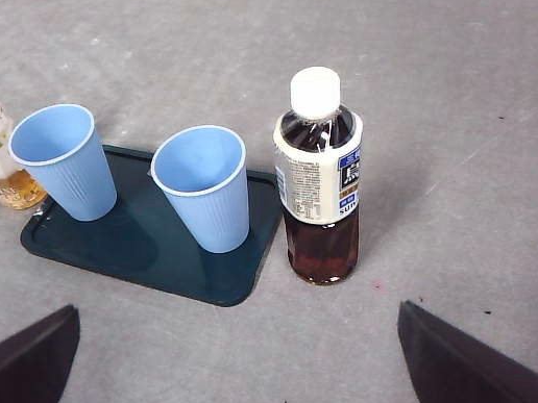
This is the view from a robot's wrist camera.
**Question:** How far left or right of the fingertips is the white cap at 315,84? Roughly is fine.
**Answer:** right 5 cm

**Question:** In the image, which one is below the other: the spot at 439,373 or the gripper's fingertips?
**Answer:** the spot at 439,373

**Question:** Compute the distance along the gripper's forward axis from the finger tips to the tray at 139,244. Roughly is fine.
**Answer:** 33 cm

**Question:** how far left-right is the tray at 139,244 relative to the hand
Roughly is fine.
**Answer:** left 10 cm

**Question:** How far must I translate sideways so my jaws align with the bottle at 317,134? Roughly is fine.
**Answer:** right 5 cm

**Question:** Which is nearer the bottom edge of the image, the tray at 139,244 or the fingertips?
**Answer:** the fingertips

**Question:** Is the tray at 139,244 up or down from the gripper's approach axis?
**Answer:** down

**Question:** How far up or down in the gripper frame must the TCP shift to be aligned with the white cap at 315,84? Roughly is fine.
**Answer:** up 4 cm

